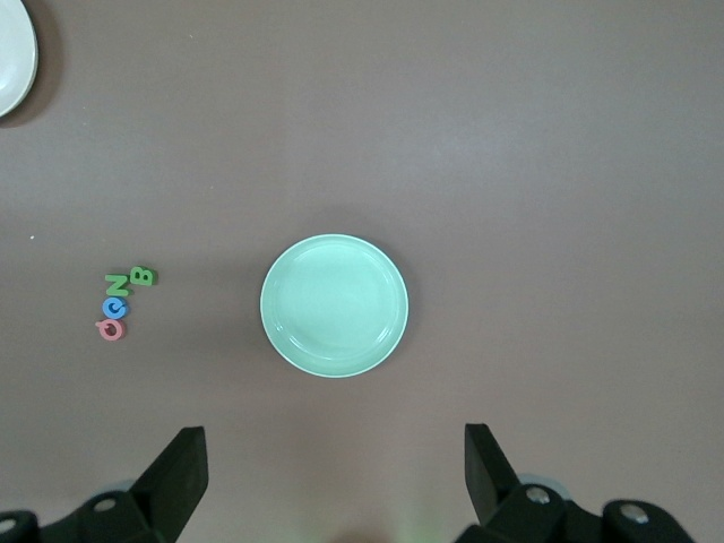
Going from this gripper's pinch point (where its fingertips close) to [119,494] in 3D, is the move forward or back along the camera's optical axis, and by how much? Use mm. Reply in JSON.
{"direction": "back", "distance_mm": 57}

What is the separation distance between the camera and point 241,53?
0.560 metres

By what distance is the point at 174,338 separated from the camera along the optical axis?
24.67 inches

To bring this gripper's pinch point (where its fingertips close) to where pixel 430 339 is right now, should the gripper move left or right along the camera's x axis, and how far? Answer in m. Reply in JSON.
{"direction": "right", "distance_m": 0.103}

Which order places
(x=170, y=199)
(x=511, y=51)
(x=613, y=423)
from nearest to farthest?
(x=511, y=51) → (x=170, y=199) → (x=613, y=423)

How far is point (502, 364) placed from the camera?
0.620 meters

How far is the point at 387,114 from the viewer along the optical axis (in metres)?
0.568

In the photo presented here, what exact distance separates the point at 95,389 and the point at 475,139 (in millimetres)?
649

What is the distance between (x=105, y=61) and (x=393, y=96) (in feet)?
1.240

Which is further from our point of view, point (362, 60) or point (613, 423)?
point (613, 423)

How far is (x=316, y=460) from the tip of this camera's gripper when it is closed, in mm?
540

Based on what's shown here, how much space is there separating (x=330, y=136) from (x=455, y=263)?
0.237m

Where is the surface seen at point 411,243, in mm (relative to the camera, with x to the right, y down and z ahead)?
(63, -40, 595)

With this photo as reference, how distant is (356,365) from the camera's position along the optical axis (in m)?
0.608

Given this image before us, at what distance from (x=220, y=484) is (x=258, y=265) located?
0.347 m

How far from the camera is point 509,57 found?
55.2 cm

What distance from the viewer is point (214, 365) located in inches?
24.87

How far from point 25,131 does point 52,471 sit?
50.3 cm

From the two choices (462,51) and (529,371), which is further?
(529,371)

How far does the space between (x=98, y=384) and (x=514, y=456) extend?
623mm

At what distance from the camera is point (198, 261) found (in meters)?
0.607

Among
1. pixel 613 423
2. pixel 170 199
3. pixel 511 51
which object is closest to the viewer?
pixel 511 51

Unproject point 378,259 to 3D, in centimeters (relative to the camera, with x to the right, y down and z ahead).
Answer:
(1.8, -1.8, 58.6)

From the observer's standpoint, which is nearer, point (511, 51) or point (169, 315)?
point (511, 51)

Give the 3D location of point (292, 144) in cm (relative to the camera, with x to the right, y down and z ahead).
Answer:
(-9.5, -17.0, 57.7)

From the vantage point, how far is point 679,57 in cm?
54.6

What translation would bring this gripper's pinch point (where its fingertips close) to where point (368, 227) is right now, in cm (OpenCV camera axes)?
(1.6, -12.1, 42.9)
